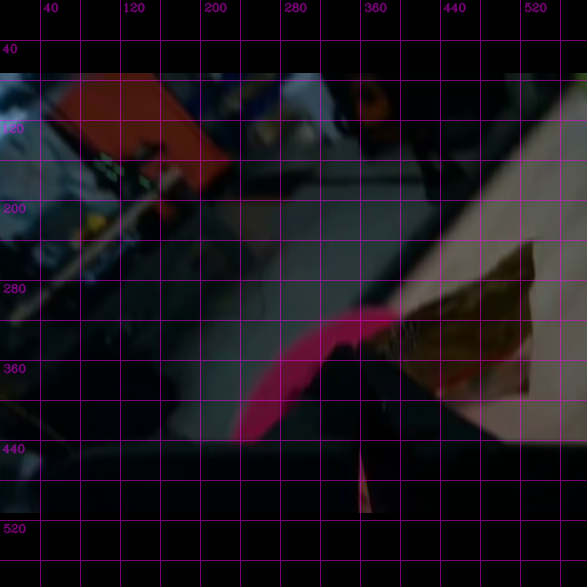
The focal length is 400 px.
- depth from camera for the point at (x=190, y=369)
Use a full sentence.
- In this image, the depth of the point at (x=190, y=369) is roughly 2.45 m.
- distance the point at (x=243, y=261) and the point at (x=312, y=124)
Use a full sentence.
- The actual distance between the point at (x=243, y=261) and the point at (x=312, y=124) is close to 1.57 m.
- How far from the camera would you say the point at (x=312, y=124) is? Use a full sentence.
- The picture puts the point at (x=312, y=124) at a depth of 3.66 m.
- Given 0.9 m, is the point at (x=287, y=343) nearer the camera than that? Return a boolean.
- false
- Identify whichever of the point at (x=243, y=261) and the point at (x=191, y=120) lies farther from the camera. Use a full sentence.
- Of the point at (x=243, y=261) and the point at (x=191, y=120), the one with the larger depth is the point at (x=191, y=120).
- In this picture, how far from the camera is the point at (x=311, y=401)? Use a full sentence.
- The point at (x=311, y=401) appears at a camera distance of 0.07 m.
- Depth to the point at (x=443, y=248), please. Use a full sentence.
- The camera is separated from the point at (x=443, y=248) by 0.45 m.
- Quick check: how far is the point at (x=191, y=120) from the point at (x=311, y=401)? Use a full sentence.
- Measured in 3D, the distance from the point at (x=191, y=120) to the point at (x=311, y=401) is 4.89 m.
